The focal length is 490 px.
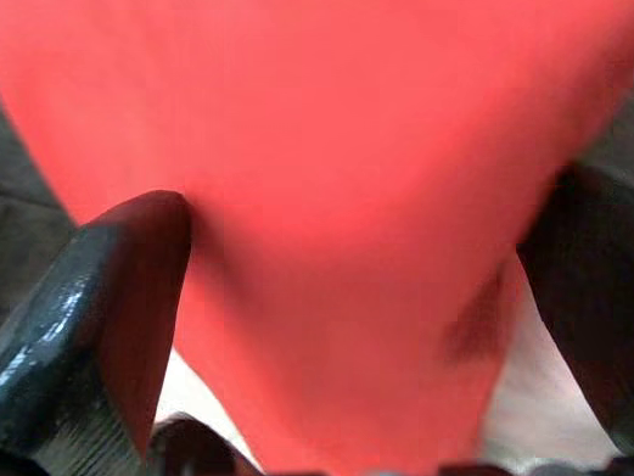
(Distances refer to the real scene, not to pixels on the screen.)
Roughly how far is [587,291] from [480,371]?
0.026 meters

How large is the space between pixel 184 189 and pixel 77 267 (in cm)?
3.5

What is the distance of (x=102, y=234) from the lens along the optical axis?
0.066m

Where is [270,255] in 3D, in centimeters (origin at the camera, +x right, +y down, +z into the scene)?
(-0.8, 0.3, 8.9)

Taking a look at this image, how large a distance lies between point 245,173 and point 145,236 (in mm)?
22

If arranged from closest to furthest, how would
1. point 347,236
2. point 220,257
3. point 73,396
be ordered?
point 73,396 < point 347,236 < point 220,257

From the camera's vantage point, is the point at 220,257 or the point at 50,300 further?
the point at 220,257

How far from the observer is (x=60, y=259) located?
6.7cm

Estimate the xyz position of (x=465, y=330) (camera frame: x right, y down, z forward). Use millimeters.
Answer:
(25, 15, 84)

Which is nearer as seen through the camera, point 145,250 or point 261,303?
point 145,250

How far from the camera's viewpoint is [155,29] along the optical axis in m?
0.087

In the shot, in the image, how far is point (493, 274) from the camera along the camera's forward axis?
3.12 inches

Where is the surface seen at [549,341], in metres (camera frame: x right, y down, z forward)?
(0.040, 0.018, 0.085)

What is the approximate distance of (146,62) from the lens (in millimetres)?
93

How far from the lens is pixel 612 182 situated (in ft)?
0.232

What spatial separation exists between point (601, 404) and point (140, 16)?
0.332ft

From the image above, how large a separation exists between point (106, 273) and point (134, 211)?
0.051ft

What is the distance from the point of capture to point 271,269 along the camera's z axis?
90 mm

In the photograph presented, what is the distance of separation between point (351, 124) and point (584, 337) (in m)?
0.047

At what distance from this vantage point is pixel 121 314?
6.1 cm

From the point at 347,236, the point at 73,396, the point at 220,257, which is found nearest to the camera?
the point at 73,396

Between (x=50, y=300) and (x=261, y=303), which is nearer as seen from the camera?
(x=50, y=300)

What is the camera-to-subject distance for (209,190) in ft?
0.296
